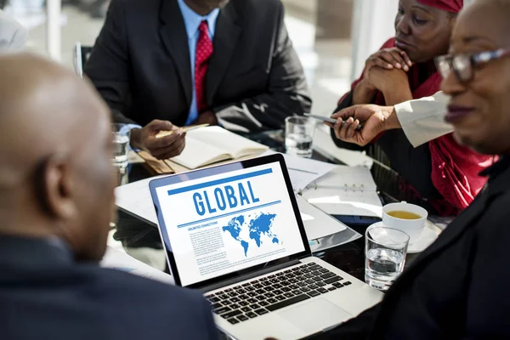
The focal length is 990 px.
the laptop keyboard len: 0.2 meters
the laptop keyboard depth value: 1.8 meters
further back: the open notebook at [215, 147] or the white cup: the open notebook
